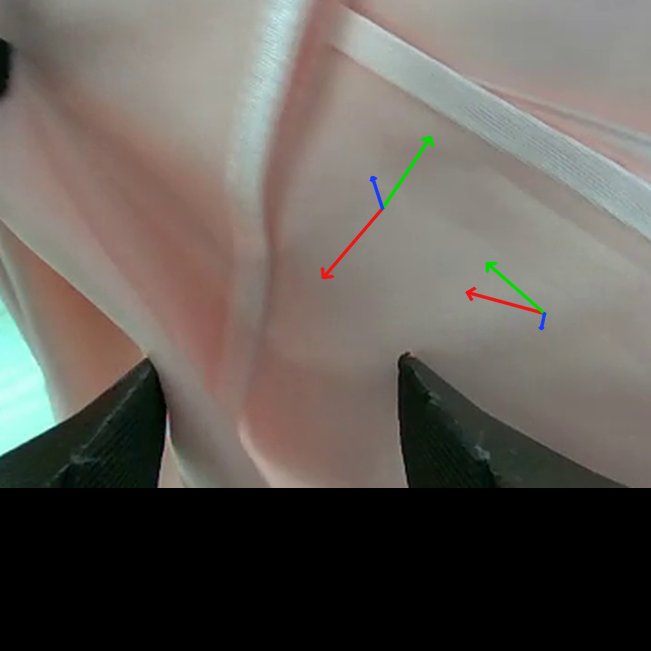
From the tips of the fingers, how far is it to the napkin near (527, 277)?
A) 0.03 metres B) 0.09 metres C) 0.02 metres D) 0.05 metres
D
